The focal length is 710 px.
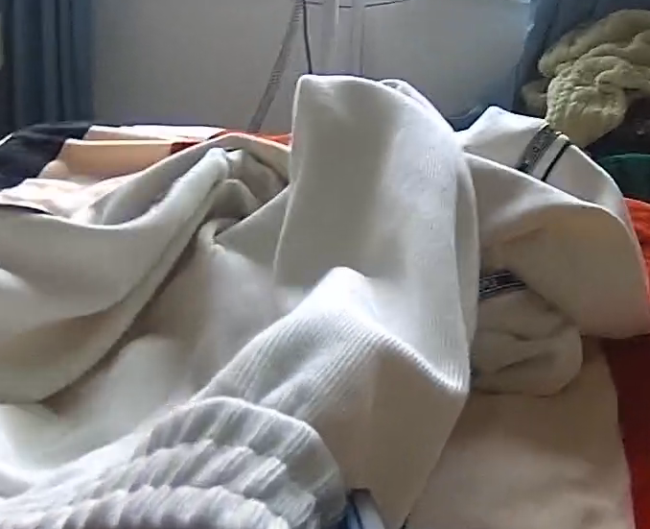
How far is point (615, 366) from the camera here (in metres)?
0.467

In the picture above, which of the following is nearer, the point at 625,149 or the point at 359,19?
the point at 625,149

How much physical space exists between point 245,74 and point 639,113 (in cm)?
109.1

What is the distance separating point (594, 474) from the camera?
0.354 metres

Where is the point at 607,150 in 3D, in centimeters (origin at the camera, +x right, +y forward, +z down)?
(59.5, 142.8, -25.2)

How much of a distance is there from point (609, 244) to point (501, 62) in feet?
4.970

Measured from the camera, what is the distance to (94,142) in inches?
29.95

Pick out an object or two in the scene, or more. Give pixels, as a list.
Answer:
- white sweatshirt (116, 285)

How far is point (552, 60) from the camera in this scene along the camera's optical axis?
1.633 meters

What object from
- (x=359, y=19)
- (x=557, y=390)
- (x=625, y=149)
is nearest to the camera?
(x=557, y=390)

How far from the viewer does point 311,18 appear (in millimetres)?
1841

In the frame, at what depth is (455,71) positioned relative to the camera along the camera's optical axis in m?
1.887

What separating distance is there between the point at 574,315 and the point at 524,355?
70mm

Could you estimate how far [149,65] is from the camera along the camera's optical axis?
2050mm

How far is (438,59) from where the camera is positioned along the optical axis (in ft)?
6.187

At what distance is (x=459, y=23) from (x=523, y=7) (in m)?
0.181

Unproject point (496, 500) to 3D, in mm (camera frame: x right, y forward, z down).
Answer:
(84, 329, 113)

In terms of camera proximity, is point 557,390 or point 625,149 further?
point 625,149
